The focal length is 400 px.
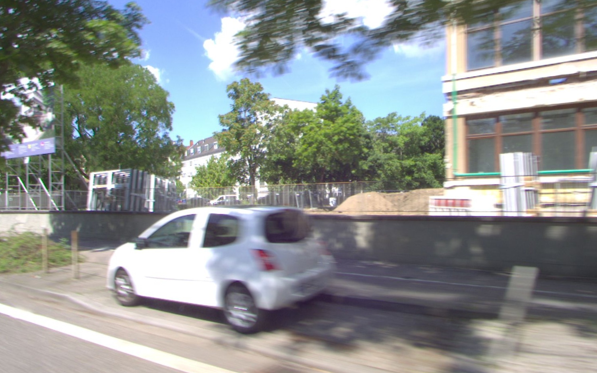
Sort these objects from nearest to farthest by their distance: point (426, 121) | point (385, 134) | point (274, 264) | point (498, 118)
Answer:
1. point (274, 264)
2. point (498, 118)
3. point (385, 134)
4. point (426, 121)

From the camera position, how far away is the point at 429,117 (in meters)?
71.5

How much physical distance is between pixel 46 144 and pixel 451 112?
17.5 meters

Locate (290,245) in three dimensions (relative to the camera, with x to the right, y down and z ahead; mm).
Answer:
(-95, 719, 4970)

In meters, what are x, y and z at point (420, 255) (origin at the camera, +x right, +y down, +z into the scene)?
(2.53, 1.37, 8.15)

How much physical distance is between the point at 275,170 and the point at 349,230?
4028cm

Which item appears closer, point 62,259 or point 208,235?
point 208,235

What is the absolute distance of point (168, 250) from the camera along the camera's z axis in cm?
547

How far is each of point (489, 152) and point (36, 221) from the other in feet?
72.2

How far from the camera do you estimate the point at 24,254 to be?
914 cm

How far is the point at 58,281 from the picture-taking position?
24.0ft

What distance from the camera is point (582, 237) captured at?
6.68m

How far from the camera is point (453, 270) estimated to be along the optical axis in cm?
761

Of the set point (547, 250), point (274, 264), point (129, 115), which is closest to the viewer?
point (274, 264)

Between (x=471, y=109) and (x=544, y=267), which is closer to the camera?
(x=544, y=267)

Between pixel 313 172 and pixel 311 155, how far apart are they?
16590mm

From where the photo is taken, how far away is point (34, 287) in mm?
6880

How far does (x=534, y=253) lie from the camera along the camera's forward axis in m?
7.06

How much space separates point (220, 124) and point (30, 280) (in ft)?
121

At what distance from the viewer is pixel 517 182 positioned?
11894 millimetres

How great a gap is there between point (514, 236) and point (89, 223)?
1394 centimetres

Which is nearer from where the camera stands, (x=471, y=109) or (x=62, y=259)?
(x=62, y=259)

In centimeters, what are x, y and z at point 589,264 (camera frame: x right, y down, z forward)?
(492, 127, 662)
